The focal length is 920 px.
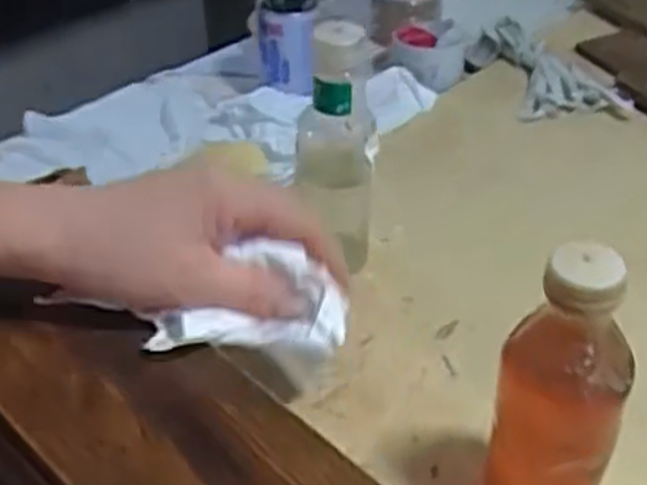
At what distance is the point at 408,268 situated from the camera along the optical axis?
0.79m

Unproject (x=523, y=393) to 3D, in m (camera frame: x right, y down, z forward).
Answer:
(0.109, 0.083, 0.497)

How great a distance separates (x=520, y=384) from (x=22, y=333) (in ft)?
0.85

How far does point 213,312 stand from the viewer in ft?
1.30

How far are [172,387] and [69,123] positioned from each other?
26.41 inches

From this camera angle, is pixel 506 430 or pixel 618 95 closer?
pixel 506 430

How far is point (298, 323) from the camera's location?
15.90 inches

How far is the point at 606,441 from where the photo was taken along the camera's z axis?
495mm

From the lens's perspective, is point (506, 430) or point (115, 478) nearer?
point (115, 478)

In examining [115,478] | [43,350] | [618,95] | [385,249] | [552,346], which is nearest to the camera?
[115,478]

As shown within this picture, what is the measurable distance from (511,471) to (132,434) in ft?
0.83

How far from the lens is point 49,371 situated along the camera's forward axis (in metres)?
0.39

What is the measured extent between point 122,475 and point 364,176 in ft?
1.32

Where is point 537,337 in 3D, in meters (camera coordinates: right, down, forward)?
(0.113, 0.050, 0.477)

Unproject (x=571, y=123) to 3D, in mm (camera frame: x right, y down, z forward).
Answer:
(260, -124, 960)

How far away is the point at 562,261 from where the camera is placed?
45.5cm

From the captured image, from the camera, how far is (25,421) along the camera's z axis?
1.181 ft

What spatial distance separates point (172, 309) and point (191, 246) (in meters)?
0.03

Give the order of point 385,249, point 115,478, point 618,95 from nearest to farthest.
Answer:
point 115,478 < point 385,249 < point 618,95

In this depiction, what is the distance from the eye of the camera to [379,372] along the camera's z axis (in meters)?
0.66

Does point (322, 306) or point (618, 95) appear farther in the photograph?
point (618, 95)

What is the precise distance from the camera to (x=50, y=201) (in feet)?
1.27

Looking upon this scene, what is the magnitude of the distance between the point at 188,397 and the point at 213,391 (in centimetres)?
1.0
